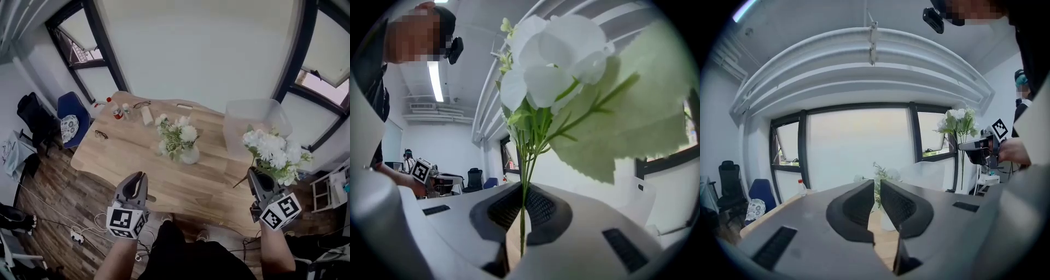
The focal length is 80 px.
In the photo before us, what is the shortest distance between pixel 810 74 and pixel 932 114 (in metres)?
1.821

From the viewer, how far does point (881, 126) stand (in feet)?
3.564

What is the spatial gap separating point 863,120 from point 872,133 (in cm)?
20.0

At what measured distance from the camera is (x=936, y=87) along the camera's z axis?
875 millimetres

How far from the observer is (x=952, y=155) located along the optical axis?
1.111 metres

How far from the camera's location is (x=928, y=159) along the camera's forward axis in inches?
41.19

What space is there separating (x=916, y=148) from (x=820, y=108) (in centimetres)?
142.1

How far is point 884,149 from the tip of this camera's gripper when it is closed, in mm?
972

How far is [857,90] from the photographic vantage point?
2.512ft

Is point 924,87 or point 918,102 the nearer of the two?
point 924,87

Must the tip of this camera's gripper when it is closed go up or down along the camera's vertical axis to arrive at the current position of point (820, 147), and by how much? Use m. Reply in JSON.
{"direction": "down", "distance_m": 0.052}

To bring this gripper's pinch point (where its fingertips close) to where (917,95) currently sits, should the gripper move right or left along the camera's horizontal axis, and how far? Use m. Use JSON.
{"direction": "right", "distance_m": 0.504}

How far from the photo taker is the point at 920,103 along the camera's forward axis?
1.088m

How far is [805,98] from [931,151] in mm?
2006

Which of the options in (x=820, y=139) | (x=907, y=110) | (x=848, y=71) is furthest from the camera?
(x=907, y=110)

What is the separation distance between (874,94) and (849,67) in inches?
15.23

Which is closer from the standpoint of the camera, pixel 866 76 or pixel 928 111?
pixel 866 76

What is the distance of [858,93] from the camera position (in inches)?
32.25

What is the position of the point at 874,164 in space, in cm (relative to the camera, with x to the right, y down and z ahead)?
(-2.1, 33.0, 104.6)

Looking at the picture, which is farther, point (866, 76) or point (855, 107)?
point (855, 107)

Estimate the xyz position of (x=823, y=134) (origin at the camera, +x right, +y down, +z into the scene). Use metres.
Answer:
(-0.700, -0.065, 1.007)

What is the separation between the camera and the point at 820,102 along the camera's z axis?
85.1cm

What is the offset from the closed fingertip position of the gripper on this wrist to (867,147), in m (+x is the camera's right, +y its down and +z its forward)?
(-0.113, 0.047, 0.943)

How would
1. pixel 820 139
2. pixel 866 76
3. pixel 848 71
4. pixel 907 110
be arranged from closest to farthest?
1. pixel 848 71
2. pixel 866 76
3. pixel 820 139
4. pixel 907 110

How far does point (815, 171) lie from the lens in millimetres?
959

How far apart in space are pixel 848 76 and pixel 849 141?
0.774 metres

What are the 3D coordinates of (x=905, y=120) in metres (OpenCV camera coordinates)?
(0.430, -0.280, 1.124)
